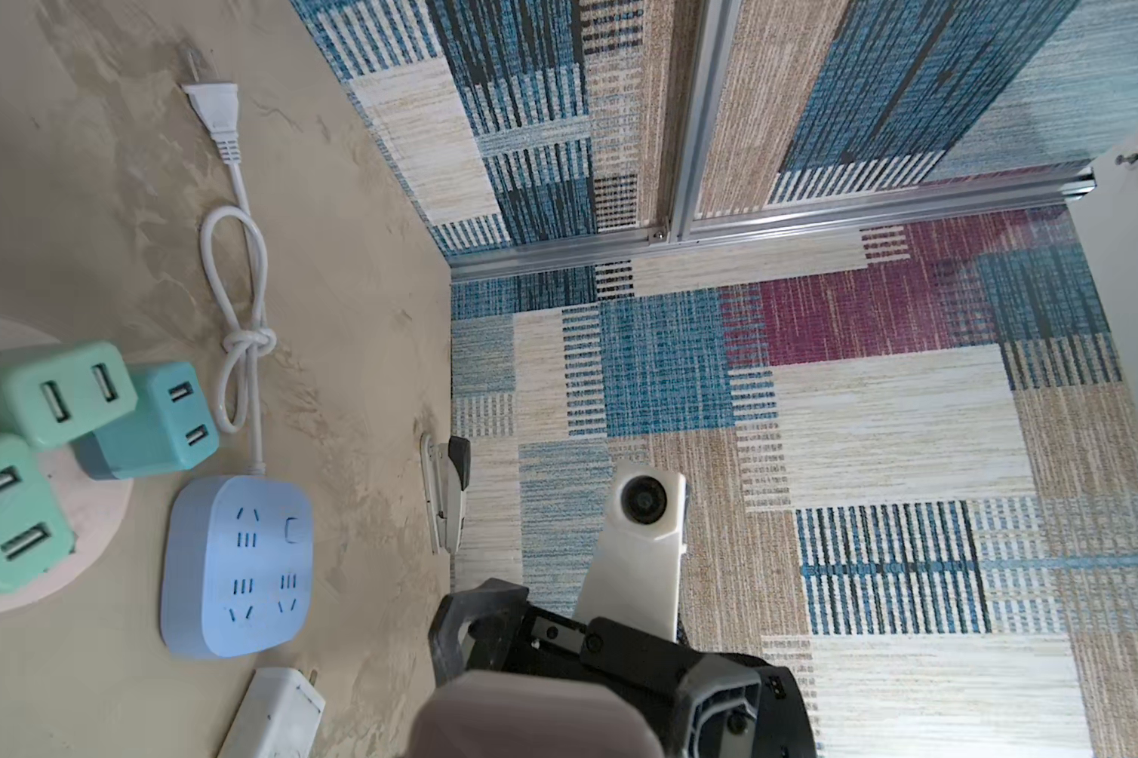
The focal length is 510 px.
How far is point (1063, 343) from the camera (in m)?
0.702
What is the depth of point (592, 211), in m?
0.780
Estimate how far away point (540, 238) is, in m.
0.839
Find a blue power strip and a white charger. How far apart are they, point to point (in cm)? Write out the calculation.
Blue power strip: at (236, 564), depth ≈ 29.3 cm
White charger: at (272, 729), depth ≈ 31.4 cm
Difference in the image plane ≈ 10.1 cm
Depth difference = 31.4 - 29.3 = 2.1 cm
Straight-line distance = √(difference in the image plane² + depth difference²) = √(10.1² + 2.1²) = 10.3 cm
